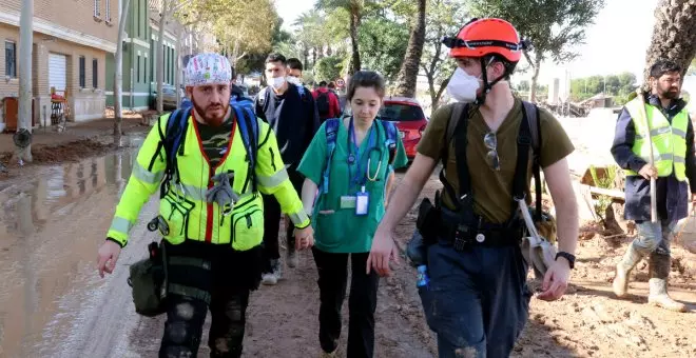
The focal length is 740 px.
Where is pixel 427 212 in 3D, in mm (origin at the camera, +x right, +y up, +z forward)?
(326, -136, 3023)

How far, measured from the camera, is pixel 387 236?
3166mm

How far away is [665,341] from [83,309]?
4112 millimetres

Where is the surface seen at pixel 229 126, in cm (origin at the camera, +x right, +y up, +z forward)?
(-54, 24, 338)

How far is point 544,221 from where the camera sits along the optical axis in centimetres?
299

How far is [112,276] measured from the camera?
21.0ft

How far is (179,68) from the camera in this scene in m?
38.7

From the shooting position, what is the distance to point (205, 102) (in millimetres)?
3328

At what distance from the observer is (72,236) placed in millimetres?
7965

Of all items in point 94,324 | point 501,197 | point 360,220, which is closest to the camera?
point 501,197

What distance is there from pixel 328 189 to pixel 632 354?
2.28 meters

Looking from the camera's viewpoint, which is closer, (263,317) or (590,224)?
(263,317)

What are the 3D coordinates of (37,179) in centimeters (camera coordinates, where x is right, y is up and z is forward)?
(-525, -1, 1248)

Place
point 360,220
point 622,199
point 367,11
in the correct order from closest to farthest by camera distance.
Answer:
1. point 360,220
2. point 622,199
3. point 367,11

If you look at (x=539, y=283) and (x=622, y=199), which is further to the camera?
(x=622, y=199)

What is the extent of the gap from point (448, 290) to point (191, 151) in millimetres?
1290

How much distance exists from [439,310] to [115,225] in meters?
1.46

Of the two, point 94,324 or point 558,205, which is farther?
point 94,324

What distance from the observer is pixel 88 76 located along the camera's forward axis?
29.9 meters

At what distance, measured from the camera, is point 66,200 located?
10.4 m

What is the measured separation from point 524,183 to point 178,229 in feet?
4.95

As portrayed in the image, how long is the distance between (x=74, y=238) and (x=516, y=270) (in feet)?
20.0

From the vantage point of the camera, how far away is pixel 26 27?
13.9 meters
